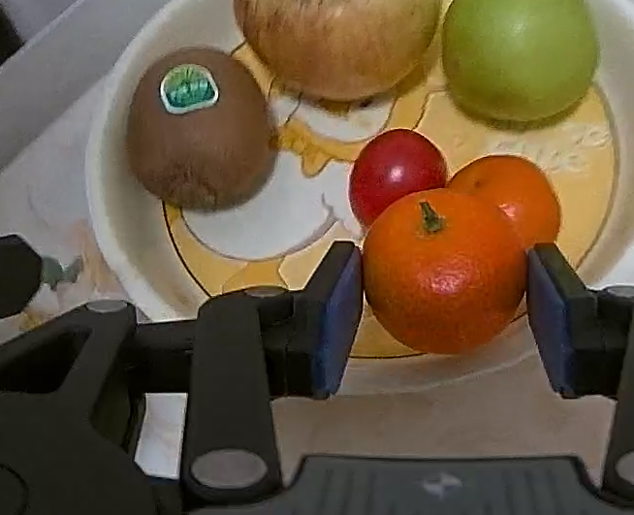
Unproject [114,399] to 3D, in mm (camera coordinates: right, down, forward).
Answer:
(-25, 18, 85)

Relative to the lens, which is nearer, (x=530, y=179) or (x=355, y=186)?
(x=530, y=179)

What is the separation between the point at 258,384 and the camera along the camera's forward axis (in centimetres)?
8.1

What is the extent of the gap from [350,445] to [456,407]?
32 mm

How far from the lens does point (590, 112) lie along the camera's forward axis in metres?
0.239

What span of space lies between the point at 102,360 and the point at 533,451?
0.143 meters

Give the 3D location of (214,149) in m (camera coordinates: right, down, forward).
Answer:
(-0.032, -0.033, 0.224)

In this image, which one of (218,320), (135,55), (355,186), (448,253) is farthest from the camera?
(135,55)

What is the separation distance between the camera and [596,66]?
23.9 cm

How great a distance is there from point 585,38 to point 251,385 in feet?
0.593

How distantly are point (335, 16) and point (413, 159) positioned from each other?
5.2 cm

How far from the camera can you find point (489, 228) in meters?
0.137

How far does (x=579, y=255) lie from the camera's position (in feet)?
0.698

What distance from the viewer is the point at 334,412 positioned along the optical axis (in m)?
0.210

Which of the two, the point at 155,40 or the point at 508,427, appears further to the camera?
the point at 155,40

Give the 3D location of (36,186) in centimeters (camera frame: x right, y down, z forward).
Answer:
(-11.1, -2.3, 26.9)

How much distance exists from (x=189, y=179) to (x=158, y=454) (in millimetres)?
86

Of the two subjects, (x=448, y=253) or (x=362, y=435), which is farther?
(x=362, y=435)

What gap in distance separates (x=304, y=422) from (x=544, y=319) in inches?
4.35

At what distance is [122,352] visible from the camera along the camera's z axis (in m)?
0.092

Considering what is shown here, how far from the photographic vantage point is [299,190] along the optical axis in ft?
0.813

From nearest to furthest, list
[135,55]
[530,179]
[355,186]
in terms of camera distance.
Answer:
[530,179], [355,186], [135,55]

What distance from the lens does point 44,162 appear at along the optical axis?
27.3 centimetres
